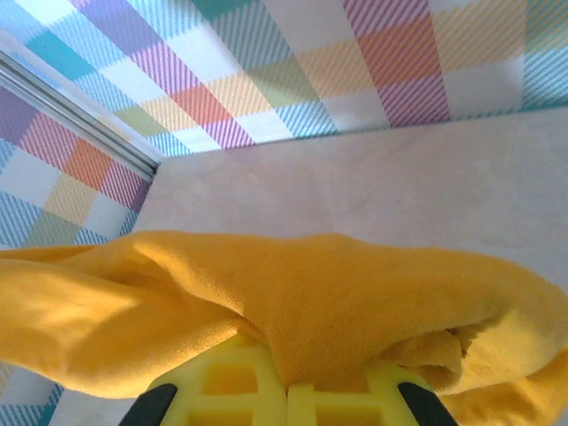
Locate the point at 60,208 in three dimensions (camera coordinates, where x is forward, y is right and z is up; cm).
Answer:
(71.4, -45.3, 1.3)

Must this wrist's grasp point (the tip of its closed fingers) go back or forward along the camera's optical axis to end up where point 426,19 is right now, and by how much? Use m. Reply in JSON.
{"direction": "forward", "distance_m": 0.296}

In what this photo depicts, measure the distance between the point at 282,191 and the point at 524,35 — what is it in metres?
0.38

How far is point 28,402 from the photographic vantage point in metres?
0.66

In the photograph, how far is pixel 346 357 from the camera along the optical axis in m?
0.07

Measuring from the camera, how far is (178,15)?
460 mm

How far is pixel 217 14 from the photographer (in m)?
0.45

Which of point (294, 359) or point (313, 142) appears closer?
point (294, 359)

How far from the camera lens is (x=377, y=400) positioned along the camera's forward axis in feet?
0.19

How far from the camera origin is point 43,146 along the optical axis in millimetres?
688

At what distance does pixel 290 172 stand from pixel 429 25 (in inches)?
11.87

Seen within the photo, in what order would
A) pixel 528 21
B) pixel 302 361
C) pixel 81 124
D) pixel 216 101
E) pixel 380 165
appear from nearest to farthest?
pixel 302 361 < pixel 528 21 < pixel 380 165 < pixel 216 101 < pixel 81 124

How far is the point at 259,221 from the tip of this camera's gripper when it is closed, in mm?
505

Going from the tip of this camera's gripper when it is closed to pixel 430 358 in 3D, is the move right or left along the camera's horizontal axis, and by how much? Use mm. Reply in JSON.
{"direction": "right", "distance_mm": 33}

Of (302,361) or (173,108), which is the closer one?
(302,361)

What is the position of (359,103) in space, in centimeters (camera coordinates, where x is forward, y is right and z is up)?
(52.9, 12.2, 16.9)

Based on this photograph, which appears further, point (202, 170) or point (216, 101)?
point (202, 170)

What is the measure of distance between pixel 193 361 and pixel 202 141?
0.70m

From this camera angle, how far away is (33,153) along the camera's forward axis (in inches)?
26.54

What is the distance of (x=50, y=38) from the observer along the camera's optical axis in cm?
55.7

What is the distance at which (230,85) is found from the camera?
1.840ft

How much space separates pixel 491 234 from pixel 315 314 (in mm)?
410

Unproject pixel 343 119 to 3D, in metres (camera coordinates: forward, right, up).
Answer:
(0.571, 0.105, 0.156)

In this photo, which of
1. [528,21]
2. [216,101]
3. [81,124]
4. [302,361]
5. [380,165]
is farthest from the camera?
[81,124]

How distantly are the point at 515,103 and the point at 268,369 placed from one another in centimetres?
53.7

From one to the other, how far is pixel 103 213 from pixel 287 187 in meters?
0.46

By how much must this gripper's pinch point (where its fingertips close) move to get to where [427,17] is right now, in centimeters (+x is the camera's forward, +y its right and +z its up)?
(29.4, 16.4, 25.6)
